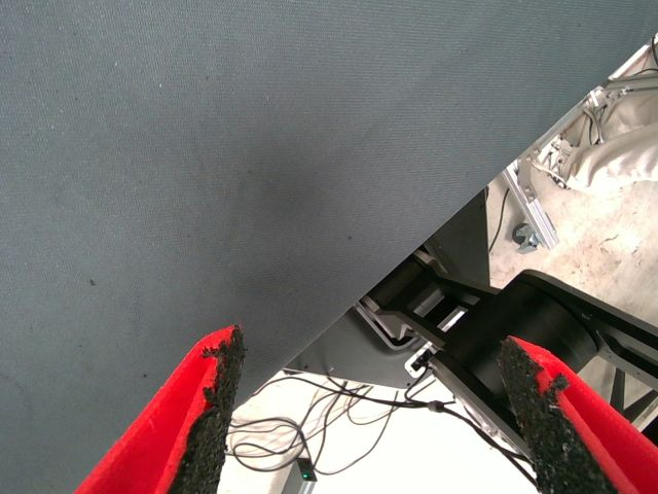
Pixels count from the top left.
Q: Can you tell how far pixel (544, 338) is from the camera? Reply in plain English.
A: The depth of pixel (544, 338) is 0.441m.
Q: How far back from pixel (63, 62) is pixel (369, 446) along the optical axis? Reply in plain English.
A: With pixel (63, 62) set to zero depth, pixel (369, 446) sits at 1.254m.
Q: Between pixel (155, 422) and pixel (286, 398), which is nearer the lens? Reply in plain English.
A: Between pixel (286, 398) and pixel (155, 422), the one closer to the camera is pixel (155, 422).
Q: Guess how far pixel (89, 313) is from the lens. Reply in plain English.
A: From the viewpoint of this photo, pixel (89, 313) is 0.158m away.
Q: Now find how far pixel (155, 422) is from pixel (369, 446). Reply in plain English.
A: The distance of pixel (369, 446) from pixel (155, 422) is about 1.481m.
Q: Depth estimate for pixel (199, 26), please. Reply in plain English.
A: The image puts pixel (199, 26) at a depth of 0.145m.
